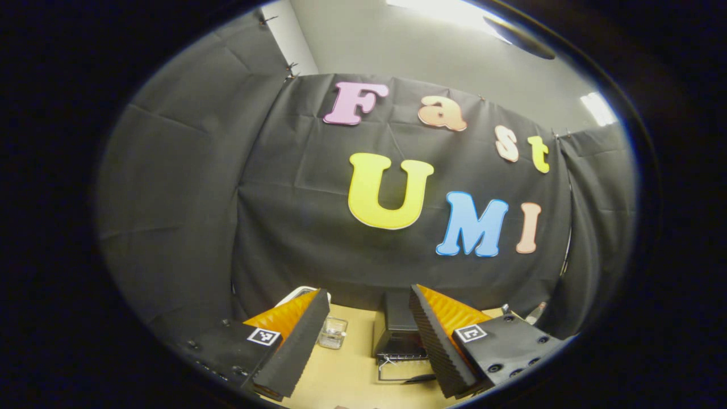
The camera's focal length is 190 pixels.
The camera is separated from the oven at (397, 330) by 0.36 metres.
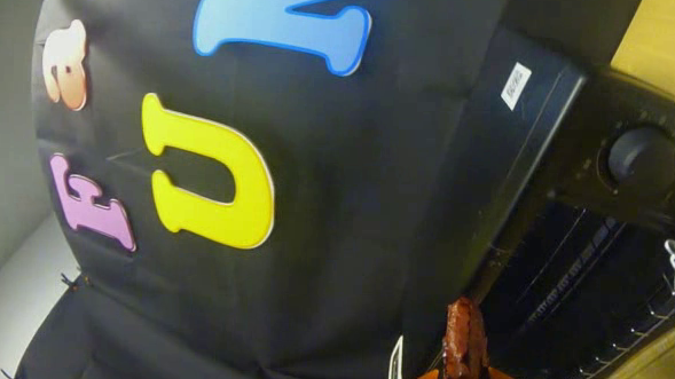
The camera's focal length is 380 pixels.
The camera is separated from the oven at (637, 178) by 0.13 metres.
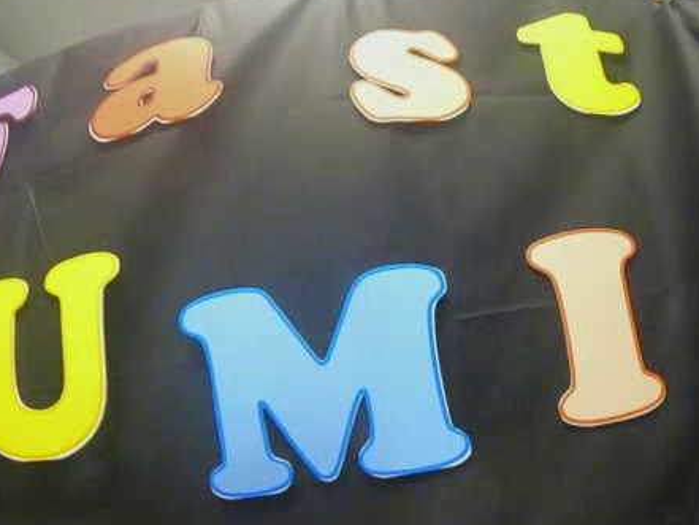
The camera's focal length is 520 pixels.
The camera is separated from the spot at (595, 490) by 0.56 metres.
